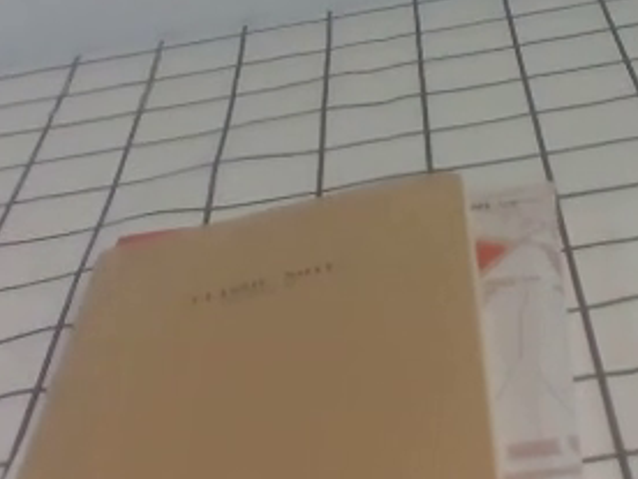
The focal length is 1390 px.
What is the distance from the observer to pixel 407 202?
504 millimetres

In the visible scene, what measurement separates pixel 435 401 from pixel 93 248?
0.764 feet

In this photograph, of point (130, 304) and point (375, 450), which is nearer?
point (375, 450)

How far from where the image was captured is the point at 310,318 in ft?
1.495

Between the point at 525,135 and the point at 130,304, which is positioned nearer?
the point at 130,304

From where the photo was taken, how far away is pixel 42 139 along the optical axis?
0.704 m

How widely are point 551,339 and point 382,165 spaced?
0.600 feet

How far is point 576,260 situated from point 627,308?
0.125 ft

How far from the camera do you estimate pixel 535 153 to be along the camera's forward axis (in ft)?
1.907

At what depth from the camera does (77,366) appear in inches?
18.48

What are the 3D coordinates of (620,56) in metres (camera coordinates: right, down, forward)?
(0.142, -0.086, 0.647)

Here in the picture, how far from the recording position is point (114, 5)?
0.776 metres

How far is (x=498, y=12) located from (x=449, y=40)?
37 mm

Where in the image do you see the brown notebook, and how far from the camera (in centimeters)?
(271, 417), 41.6 centimeters

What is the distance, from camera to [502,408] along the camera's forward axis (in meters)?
0.411

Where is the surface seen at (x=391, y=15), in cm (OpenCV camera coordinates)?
(3.9, -12.3, 75.5)

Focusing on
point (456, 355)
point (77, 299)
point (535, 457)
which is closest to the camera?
point (535, 457)

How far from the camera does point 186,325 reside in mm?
472
